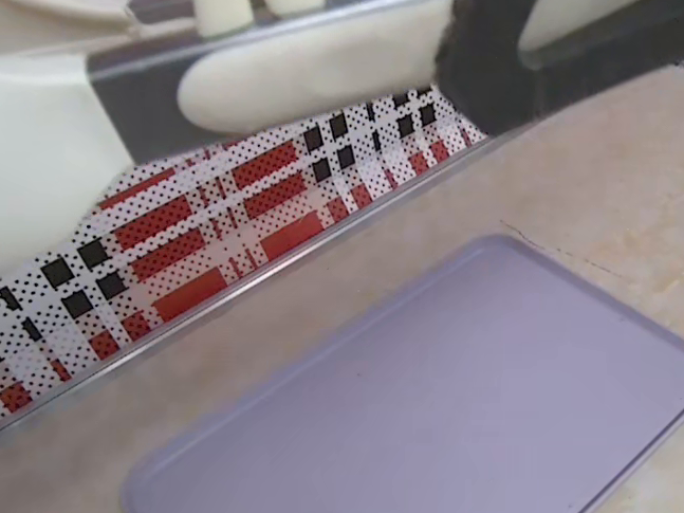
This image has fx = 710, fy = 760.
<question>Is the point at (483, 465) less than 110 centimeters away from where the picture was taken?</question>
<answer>Yep</answer>
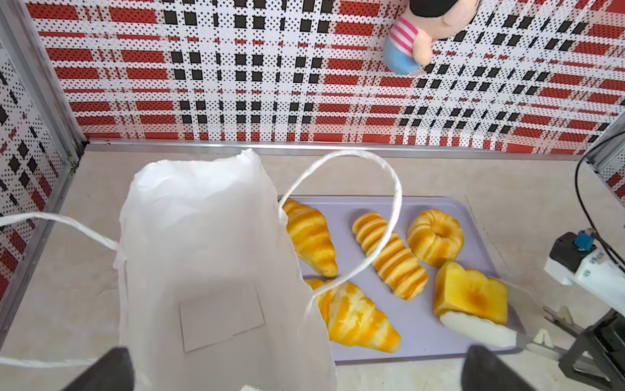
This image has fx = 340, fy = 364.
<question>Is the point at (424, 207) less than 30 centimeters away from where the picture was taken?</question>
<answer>Nope</answer>
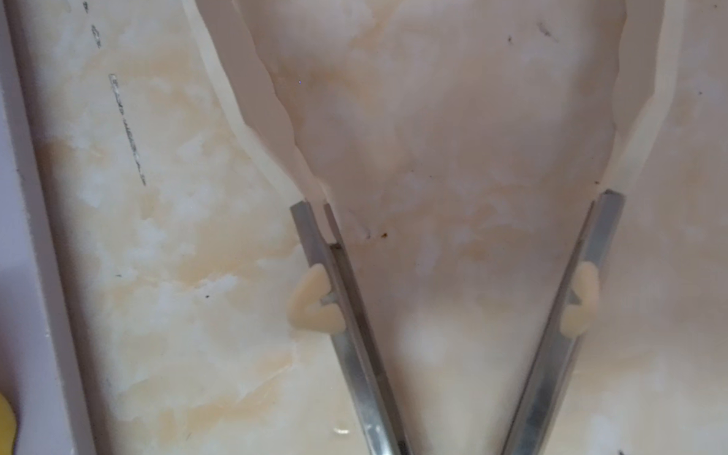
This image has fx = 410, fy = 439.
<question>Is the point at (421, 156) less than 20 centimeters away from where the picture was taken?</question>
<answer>Yep</answer>
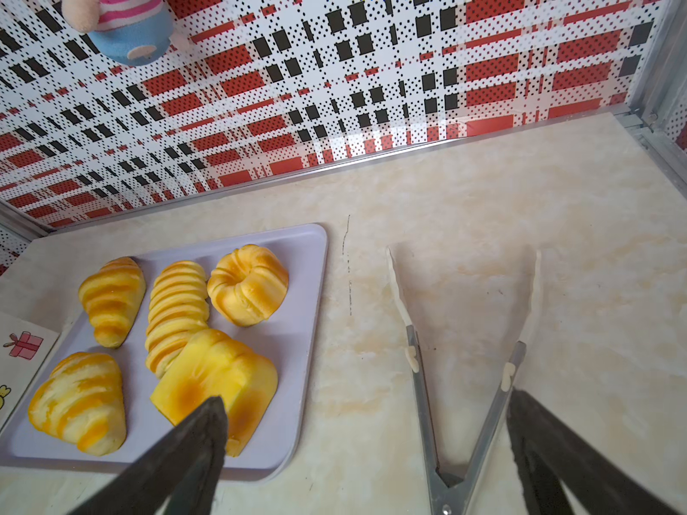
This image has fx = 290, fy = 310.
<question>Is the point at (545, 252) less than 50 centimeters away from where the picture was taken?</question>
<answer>Yep</answer>
